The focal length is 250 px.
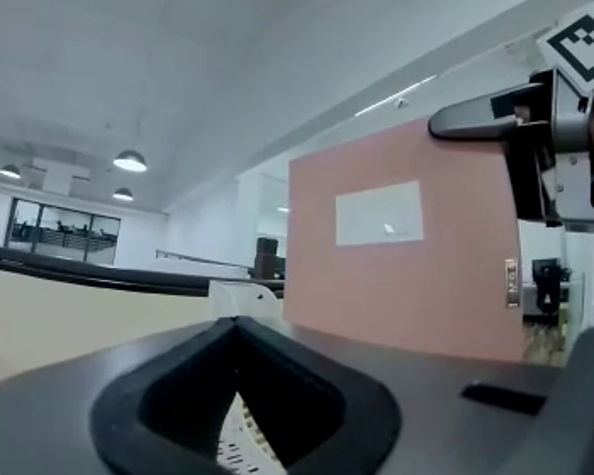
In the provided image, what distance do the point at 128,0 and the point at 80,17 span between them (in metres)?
0.688

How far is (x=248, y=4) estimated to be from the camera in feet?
6.197

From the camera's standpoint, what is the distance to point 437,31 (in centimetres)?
107.2

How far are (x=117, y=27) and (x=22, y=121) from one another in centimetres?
347.1

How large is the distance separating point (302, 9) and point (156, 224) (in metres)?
5.439

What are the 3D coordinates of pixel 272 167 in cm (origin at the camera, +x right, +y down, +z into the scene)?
(-34.6, -105.1, 374.4)

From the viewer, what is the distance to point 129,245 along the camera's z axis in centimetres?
519.6

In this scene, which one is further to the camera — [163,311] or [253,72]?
[253,72]

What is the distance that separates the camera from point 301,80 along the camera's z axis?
1.944 metres

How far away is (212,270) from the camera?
2073mm

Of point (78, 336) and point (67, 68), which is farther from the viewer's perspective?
point (67, 68)

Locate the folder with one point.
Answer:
(404, 243)

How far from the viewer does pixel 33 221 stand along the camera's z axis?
13.218 feet

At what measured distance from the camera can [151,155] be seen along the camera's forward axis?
4.869m

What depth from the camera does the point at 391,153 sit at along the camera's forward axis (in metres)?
0.271

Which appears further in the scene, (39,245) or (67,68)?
(39,245)

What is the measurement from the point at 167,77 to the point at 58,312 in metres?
3.623

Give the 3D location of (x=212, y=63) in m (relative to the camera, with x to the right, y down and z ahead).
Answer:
(-0.996, -2.231, 2.671)
